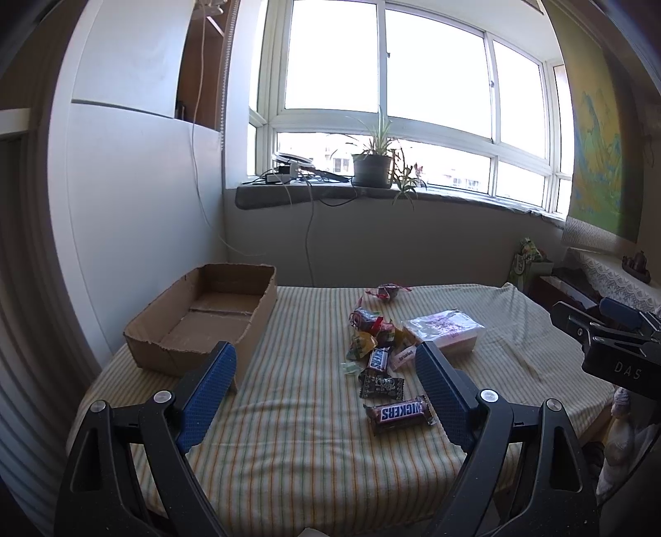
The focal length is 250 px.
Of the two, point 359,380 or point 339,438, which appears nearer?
point 339,438

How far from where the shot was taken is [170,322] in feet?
1.16

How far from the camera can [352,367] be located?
11.95 inches

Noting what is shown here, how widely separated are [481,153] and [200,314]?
1.93m

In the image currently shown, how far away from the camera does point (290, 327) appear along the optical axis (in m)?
0.40

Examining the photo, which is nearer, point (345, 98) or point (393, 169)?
point (393, 169)

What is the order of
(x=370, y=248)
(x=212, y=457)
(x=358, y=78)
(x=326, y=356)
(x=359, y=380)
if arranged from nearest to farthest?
(x=212, y=457)
(x=359, y=380)
(x=326, y=356)
(x=370, y=248)
(x=358, y=78)

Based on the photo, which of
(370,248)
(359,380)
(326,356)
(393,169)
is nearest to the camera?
(359,380)

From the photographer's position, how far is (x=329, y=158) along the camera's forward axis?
146.1cm

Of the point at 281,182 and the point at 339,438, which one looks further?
the point at 281,182

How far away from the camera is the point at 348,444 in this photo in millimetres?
207

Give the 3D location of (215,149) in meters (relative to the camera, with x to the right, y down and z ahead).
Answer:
(-0.347, -0.393, 0.677)

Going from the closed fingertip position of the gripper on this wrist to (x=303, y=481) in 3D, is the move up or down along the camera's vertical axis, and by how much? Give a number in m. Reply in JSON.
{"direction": "down", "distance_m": 0.146}

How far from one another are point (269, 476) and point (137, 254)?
418 millimetres

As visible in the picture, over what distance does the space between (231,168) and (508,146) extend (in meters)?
1.93

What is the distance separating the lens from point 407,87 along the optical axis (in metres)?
1.28

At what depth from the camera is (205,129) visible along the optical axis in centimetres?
58.5

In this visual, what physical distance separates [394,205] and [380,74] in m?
1.15

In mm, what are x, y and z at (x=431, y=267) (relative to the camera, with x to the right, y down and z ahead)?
(395, -27, 898)

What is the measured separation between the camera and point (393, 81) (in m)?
1.27

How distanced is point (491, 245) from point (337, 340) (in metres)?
0.87

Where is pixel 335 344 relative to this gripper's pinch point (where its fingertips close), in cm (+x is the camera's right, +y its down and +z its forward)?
(1.4, 6.9, 23.5)

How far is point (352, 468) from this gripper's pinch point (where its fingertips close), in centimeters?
15.2

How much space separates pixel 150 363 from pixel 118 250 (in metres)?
0.21

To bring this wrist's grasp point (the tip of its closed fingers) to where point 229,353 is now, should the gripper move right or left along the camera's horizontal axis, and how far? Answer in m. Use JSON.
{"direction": "left", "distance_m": 0.041}

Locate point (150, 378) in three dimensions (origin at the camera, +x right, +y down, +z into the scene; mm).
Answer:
(-228, 137, 253)

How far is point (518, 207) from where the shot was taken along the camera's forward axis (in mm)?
853
